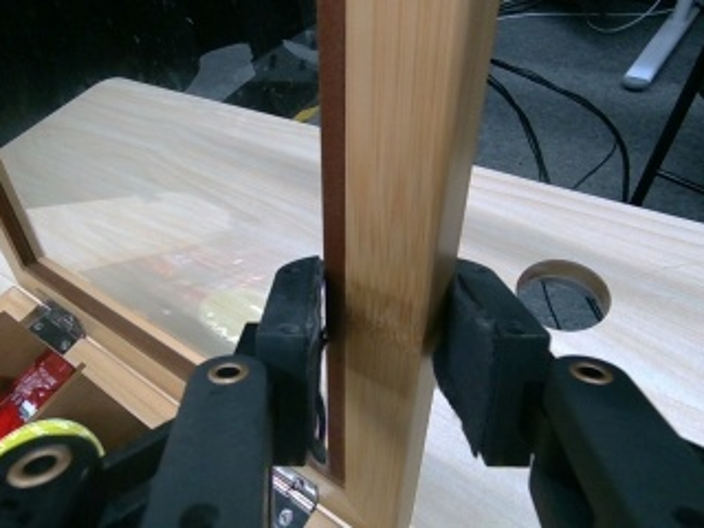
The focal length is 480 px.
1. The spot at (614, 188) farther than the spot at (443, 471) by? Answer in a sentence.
The spot at (614, 188) is farther by 94.7 cm.
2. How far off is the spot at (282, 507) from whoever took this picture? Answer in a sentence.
The depth is 15.9 cm.
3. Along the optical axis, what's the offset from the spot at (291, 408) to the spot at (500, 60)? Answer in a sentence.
The spot at (500, 60) is 151.5 cm farther back.
